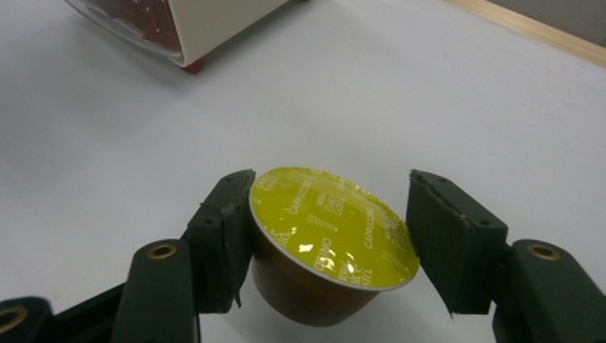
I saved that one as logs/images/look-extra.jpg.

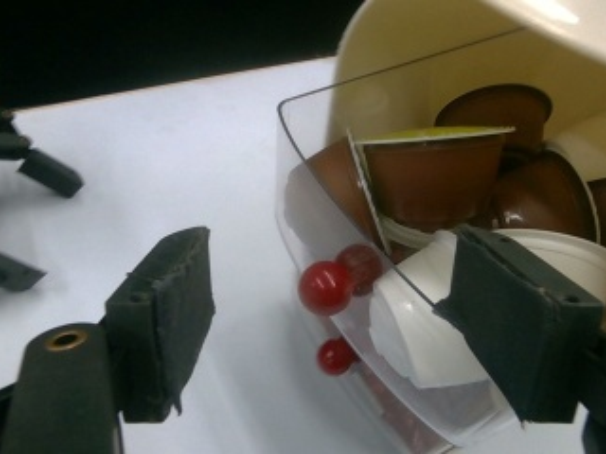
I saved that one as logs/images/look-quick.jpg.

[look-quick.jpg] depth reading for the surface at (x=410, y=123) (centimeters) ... 20
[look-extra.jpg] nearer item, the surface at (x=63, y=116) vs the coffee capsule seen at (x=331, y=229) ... coffee capsule seen at (x=331, y=229)
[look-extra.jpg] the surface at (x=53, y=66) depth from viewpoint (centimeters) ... 20
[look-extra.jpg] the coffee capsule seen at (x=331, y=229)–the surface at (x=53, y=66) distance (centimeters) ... 22
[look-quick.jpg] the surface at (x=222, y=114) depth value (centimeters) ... 41
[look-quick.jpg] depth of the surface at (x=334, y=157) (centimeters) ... 18
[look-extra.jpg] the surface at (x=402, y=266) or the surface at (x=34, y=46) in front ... surface at (x=402, y=266)
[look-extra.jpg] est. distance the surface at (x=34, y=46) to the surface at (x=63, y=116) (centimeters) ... 8
